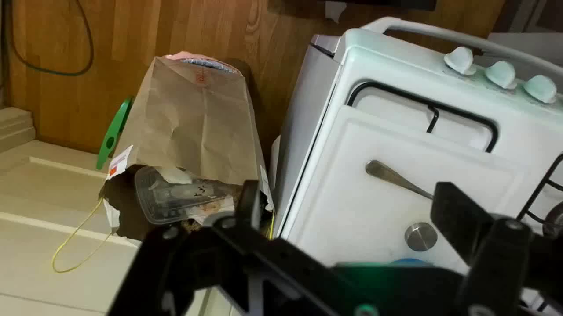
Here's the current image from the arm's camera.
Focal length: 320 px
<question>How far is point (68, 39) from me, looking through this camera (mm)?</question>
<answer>1349 millimetres</answer>
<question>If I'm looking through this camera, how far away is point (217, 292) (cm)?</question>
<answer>78.9 centimetres</answer>
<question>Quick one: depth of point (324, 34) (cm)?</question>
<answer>128.1 centimetres</answer>
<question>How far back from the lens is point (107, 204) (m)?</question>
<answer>0.541 metres</answer>
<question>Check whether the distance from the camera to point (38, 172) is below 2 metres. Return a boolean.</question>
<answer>true</answer>
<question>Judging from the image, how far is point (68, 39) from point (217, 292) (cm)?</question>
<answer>124.3 centimetres</answer>
